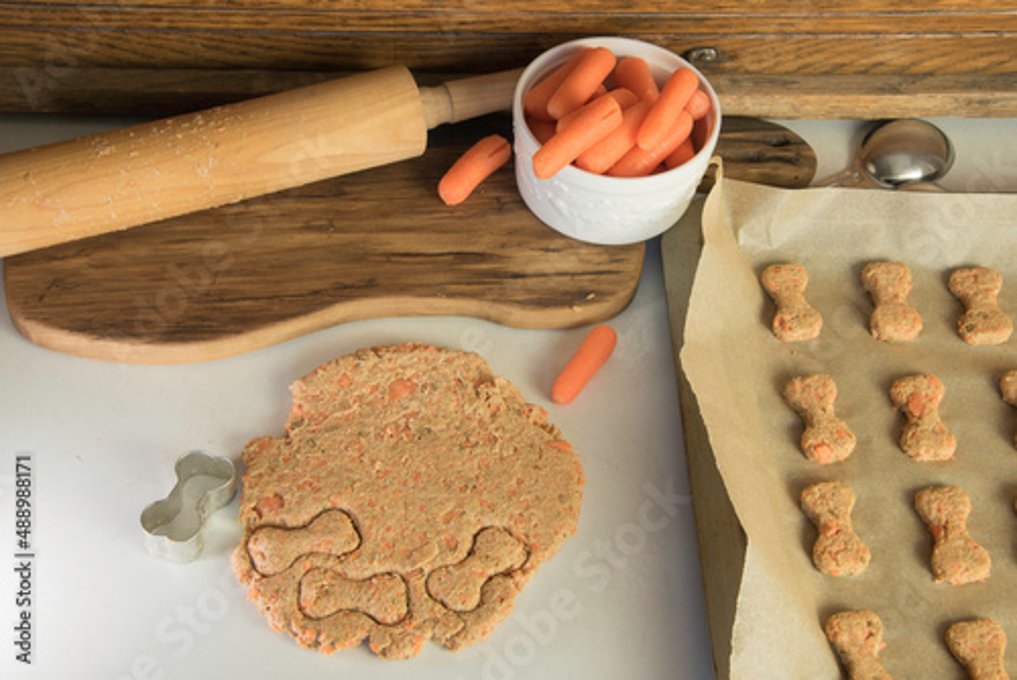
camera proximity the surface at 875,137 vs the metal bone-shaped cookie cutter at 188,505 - The metal bone-shaped cookie cutter at 188,505
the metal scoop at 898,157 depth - 38.9 in
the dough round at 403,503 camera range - 33.2 in
